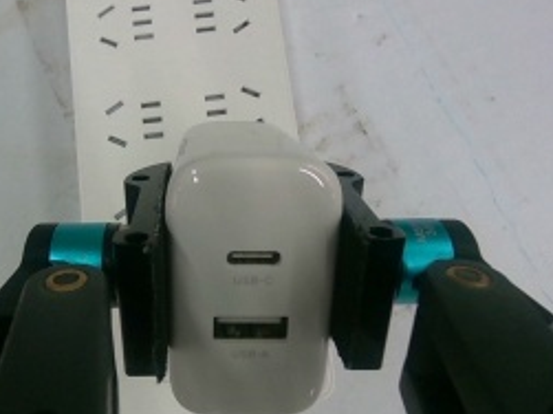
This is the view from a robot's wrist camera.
need distance the white USB charger at (252, 265) to point (31, 186)
Answer in millimetres. No need to be exact.
145

Need depth of the power strip at (175, 64) from the camera. Answer in millimetres. No need to be exact.
182

Looking at this photo, what's the depth of the white USB charger at (252, 265)? Answer in millimetres. No need to be exact.
94

Which is nearer to the camera, would you say: point (309, 344) or point (364, 390)?
point (309, 344)

If you measured from the camera, how much farther would point (31, 186) be than point (84, 338)? Answer in millimetres. No need to be exact.
135

Camera-to-point (435, 282) range? Answer in millimetres. No need to be exact.
81

Estimate how far the power strip at (175, 64) lies from point (309, 344) in the physical scene. Answer in millimetres. No need to be exact.
125

